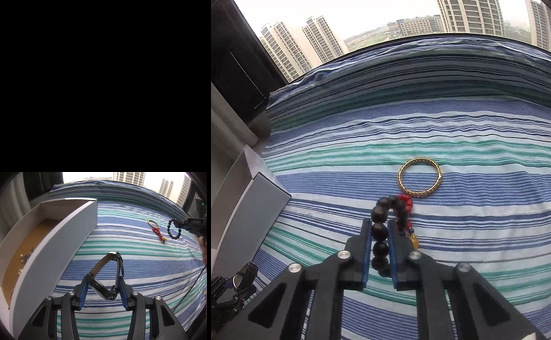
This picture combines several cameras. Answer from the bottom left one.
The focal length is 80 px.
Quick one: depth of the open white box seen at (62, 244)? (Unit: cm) 13.8cm
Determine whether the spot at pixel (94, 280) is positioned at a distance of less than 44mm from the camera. No
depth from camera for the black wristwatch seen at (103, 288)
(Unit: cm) 8.7cm
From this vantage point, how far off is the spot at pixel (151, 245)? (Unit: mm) 235mm
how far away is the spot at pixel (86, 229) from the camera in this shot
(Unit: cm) 21.2cm
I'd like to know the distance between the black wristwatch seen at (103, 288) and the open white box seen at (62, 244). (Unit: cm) 11.1cm
